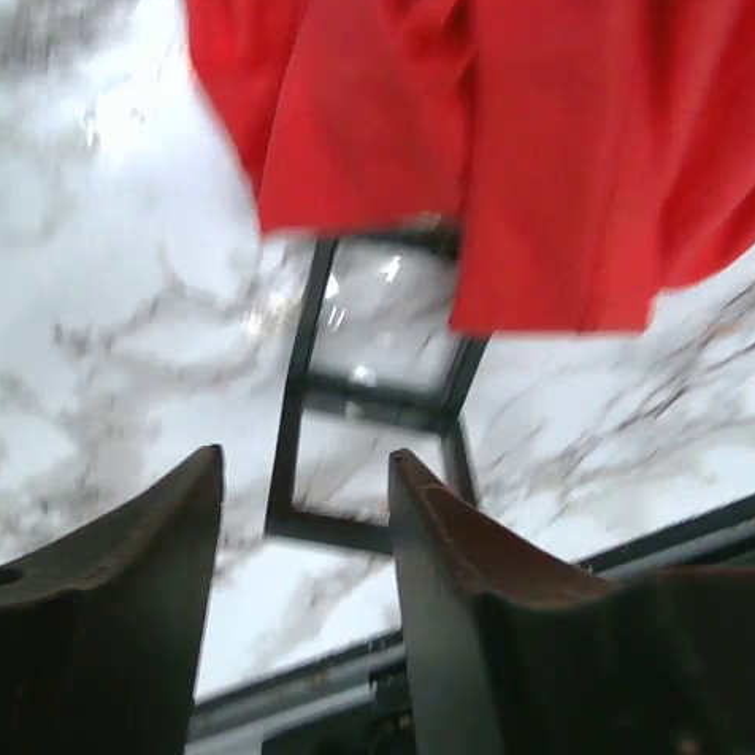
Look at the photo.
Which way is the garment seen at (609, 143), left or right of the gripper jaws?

Right

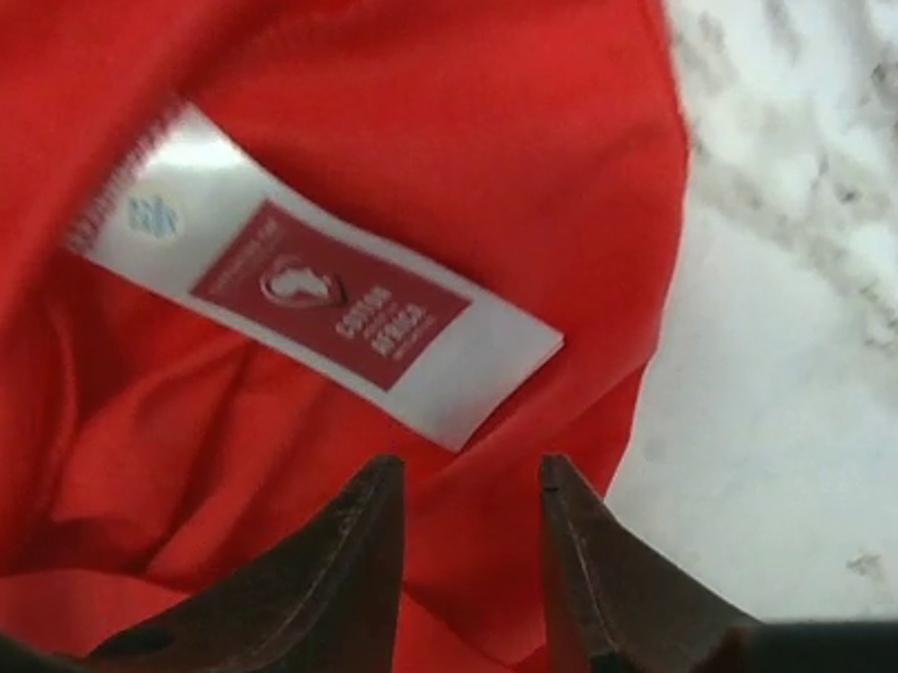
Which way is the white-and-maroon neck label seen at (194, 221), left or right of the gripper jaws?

Left

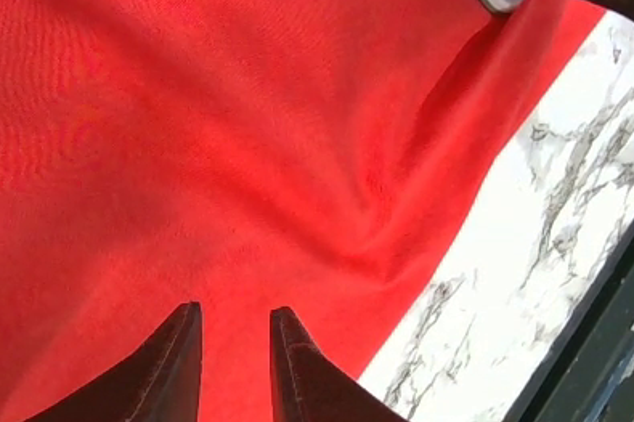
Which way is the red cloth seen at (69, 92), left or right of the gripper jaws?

Left

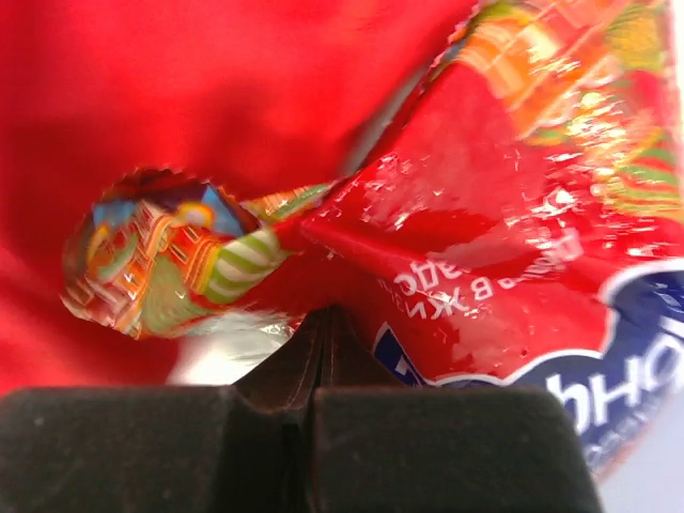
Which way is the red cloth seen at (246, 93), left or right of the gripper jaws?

Left

